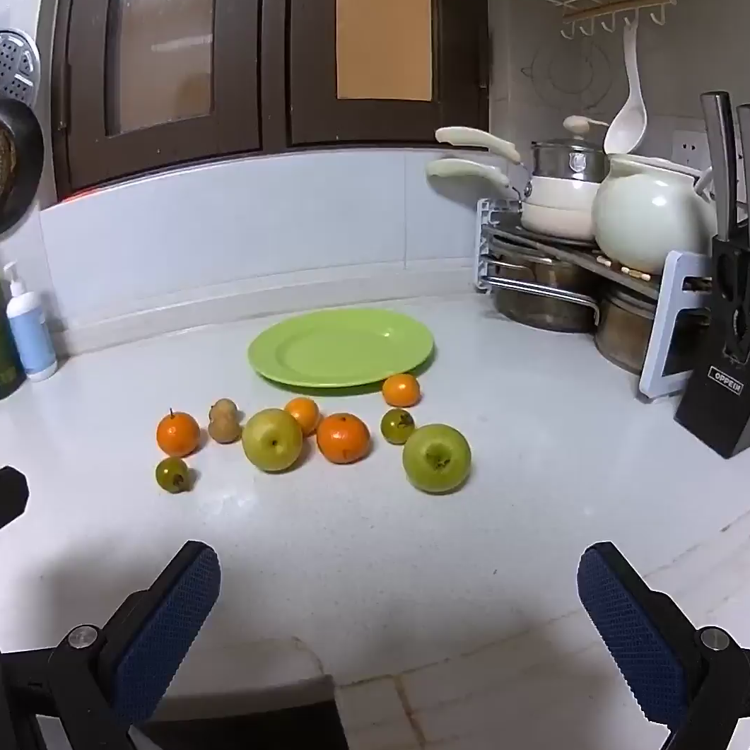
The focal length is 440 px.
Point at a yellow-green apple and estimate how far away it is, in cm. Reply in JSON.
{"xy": [271, 439], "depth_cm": 32.1}
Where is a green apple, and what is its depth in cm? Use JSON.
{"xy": [437, 456], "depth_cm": 30.3}
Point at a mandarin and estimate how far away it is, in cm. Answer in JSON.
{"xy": [344, 437], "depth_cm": 33.7}
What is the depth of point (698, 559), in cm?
24.9
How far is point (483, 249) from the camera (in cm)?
68.3
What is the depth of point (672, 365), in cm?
40.3
